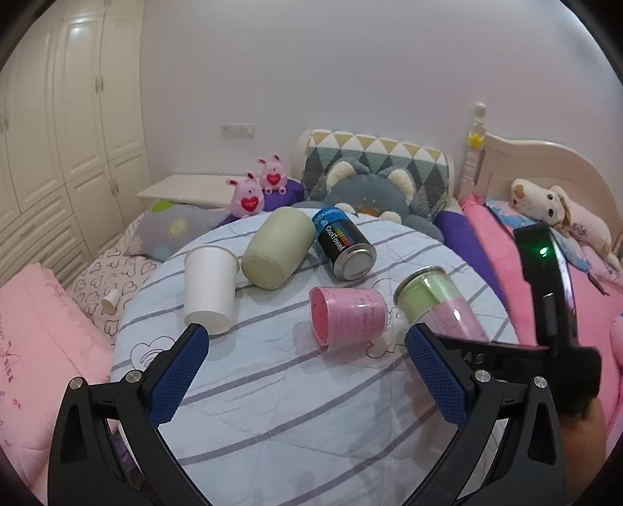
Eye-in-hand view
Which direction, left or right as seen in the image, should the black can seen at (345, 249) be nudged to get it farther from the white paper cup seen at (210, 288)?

Right.

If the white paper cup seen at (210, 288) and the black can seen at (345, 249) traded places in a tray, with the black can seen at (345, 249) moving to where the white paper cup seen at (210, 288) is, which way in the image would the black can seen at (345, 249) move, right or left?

Left.

